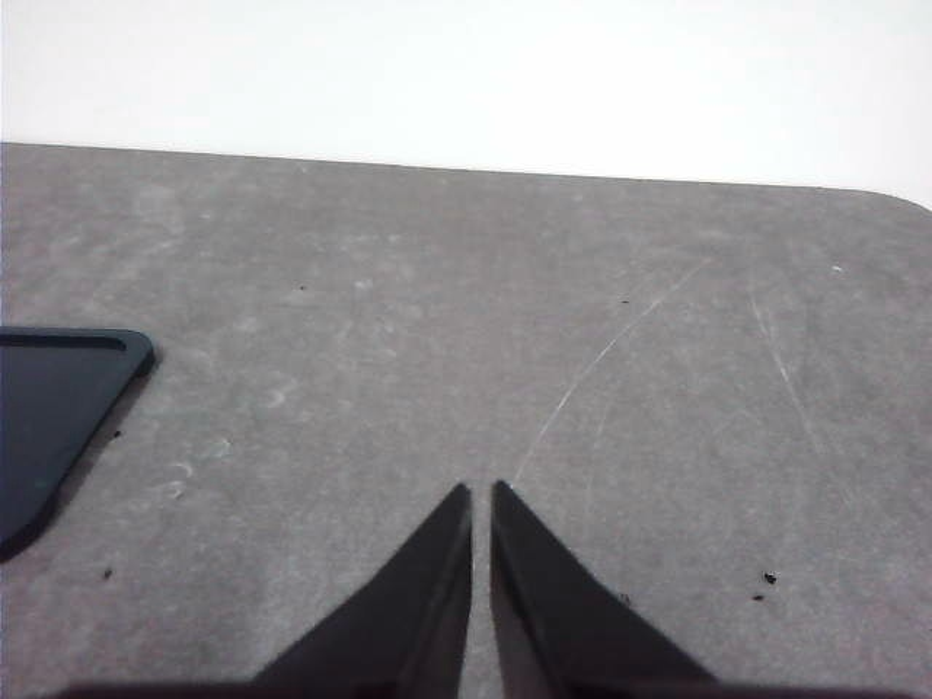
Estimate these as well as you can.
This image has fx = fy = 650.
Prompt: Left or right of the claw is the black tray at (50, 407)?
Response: Left

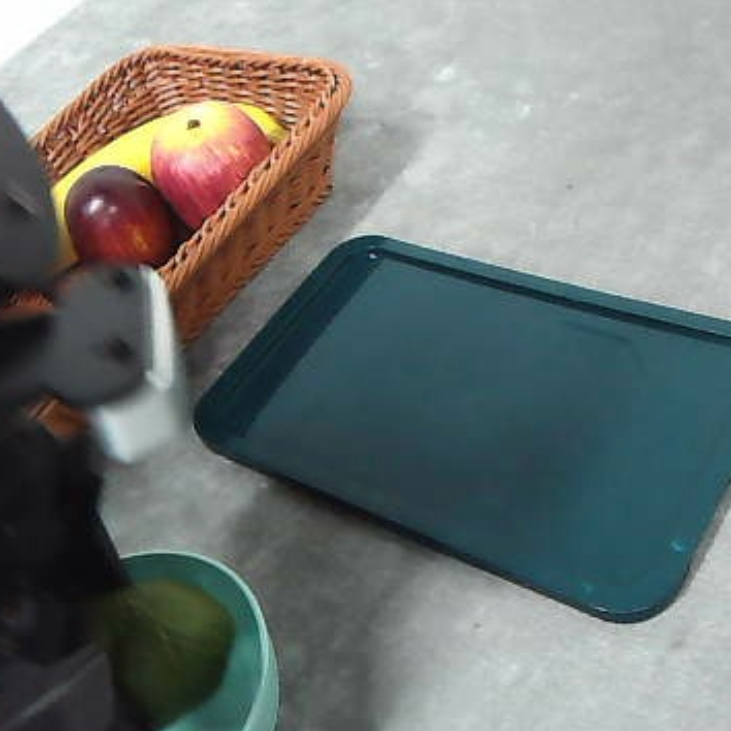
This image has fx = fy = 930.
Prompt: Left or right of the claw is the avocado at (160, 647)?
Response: Left

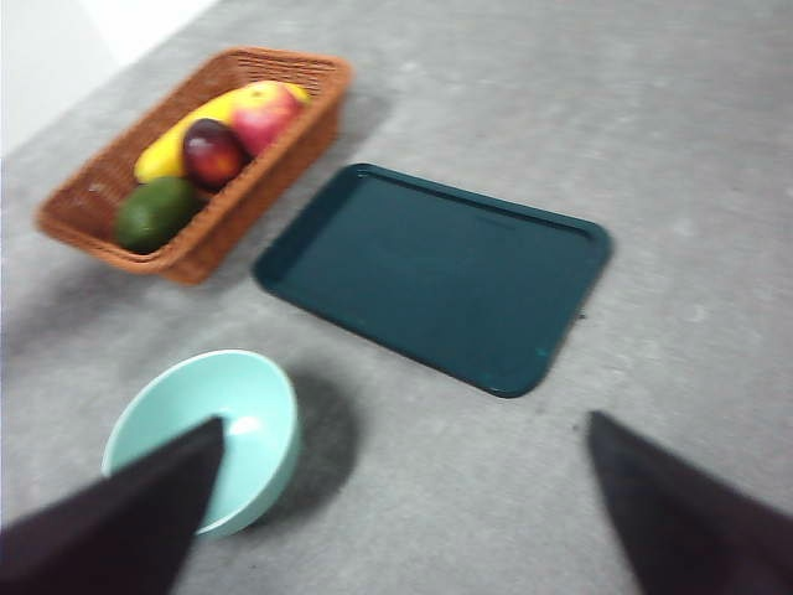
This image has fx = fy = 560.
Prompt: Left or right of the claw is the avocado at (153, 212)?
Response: Left

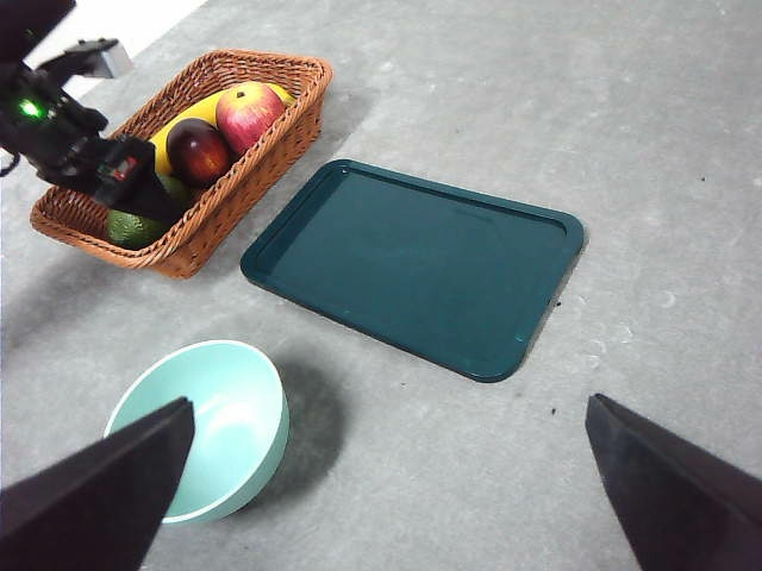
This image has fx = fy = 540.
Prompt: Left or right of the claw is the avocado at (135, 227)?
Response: Left

